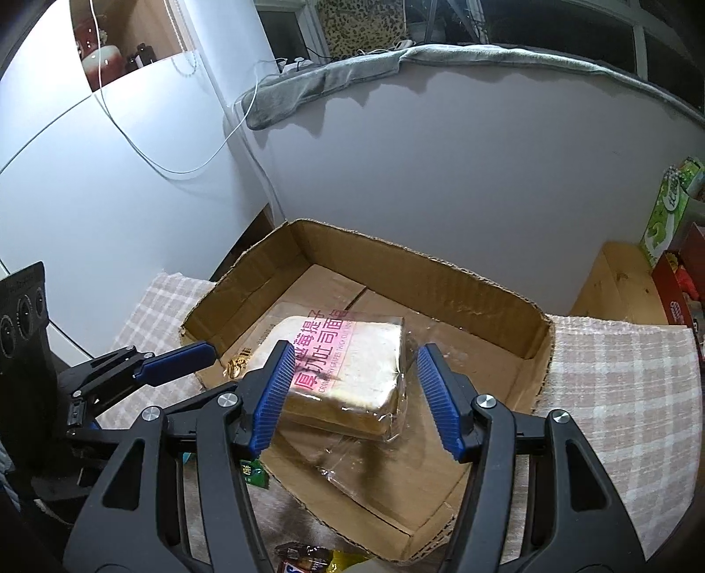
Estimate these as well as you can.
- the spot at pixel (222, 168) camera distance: 58.6 cm
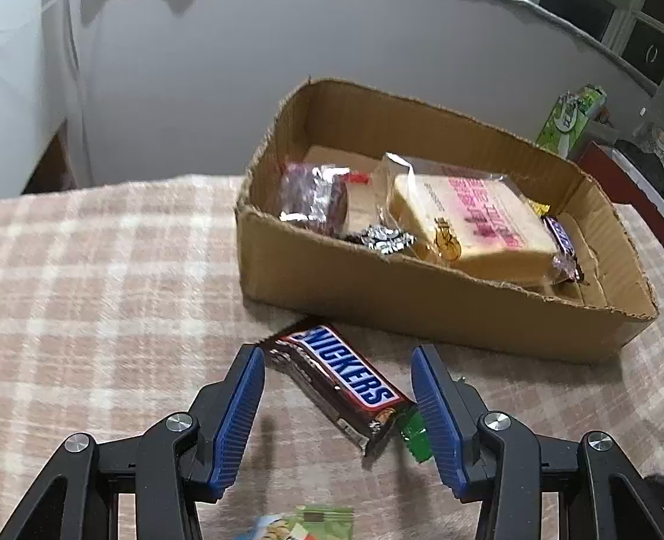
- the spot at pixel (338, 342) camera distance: 16.6 cm
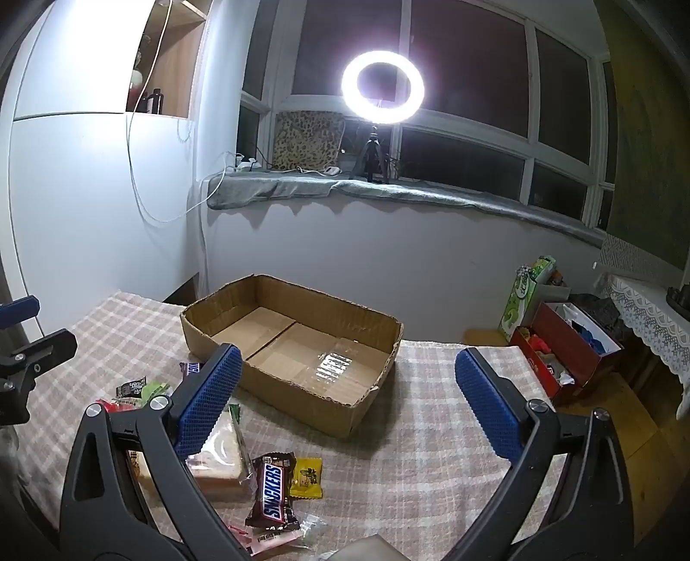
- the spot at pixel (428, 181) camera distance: 141.1 cm
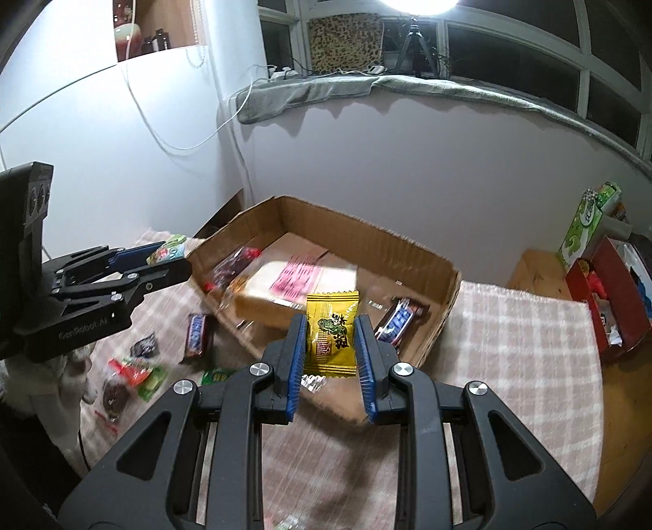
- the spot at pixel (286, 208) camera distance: 34.3 cm
